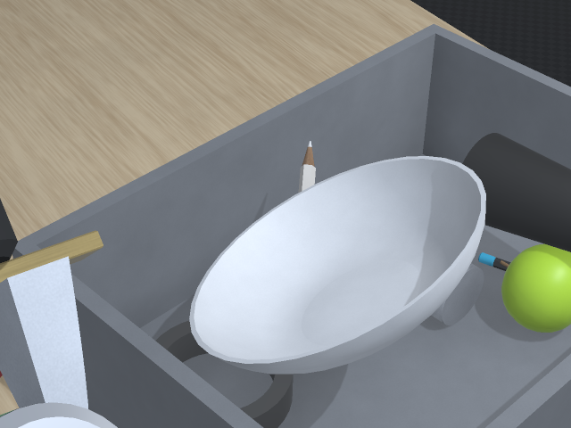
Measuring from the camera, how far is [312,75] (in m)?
1.07

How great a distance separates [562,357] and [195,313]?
269mm

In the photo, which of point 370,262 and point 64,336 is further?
point 370,262

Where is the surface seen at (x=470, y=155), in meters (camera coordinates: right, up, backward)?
(0.129, 0.041, -0.791)

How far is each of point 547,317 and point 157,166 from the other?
14.16 inches

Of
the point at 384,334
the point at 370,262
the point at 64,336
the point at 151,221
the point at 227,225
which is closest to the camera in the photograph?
the point at 64,336

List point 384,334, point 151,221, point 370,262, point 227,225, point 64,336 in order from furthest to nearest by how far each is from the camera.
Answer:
point 227,225 > point 151,221 > point 370,262 > point 384,334 > point 64,336

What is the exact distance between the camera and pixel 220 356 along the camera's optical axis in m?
0.62

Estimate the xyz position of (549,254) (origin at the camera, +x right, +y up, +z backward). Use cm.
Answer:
(17.9, -2.8, -77.1)

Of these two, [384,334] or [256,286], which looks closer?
[384,334]

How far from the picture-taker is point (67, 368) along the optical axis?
13.45 inches

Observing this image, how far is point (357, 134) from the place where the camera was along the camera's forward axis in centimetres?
88.2

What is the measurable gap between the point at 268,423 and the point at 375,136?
0.28 m

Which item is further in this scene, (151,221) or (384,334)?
(151,221)

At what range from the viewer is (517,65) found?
0.86 meters

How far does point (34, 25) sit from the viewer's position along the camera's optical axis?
114.1cm

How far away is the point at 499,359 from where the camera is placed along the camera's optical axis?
2.552 feet

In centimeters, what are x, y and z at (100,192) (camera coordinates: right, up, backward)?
(-15.1, 1.8, -92.6)

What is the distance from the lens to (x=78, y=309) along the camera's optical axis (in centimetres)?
65.5

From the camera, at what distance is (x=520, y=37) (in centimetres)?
286.6

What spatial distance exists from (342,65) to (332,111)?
0.829ft

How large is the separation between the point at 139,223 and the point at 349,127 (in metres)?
0.20

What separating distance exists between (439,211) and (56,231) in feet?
0.77
